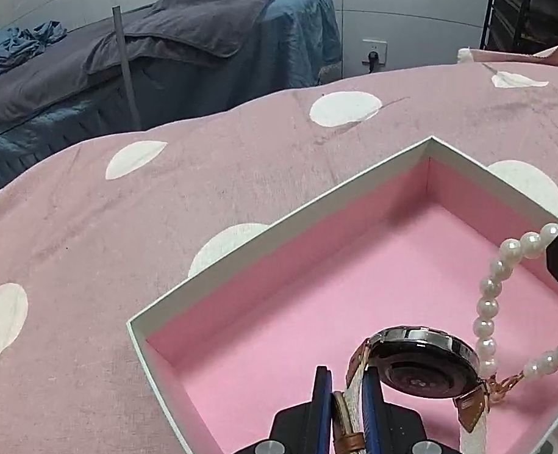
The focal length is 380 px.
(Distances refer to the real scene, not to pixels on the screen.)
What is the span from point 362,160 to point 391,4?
1.11 metres

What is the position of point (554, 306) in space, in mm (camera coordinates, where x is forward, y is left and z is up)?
(164, -152, -40)

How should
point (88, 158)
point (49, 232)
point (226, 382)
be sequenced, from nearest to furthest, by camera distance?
1. point (226, 382)
2. point (49, 232)
3. point (88, 158)

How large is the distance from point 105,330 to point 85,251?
7.9 cm

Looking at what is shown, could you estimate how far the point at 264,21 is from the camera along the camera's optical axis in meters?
0.68

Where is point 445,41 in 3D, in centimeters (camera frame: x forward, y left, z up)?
(109.9, -53.8, 66.7)

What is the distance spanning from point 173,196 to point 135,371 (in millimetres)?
138

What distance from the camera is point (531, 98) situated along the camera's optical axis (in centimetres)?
29.8

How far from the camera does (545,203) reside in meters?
0.21

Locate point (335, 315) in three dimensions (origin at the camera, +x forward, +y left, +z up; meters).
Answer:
(0.192, -0.030, -0.047)

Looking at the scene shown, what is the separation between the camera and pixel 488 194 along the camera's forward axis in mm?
187

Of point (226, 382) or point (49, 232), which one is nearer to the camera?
point (226, 382)

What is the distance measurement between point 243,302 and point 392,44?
4.158 feet

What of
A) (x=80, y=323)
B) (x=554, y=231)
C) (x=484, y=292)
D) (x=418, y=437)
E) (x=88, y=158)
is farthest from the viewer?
(x=88, y=158)

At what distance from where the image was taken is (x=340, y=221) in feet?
0.67

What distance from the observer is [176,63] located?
0.68 metres

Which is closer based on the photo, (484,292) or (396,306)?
(484,292)

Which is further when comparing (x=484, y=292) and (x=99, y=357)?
(x=99, y=357)

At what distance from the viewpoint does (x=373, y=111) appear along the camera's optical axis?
322mm

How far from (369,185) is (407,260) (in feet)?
0.16

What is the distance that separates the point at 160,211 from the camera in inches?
10.69

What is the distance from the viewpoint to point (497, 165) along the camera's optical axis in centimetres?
24.8

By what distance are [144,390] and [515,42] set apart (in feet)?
2.92
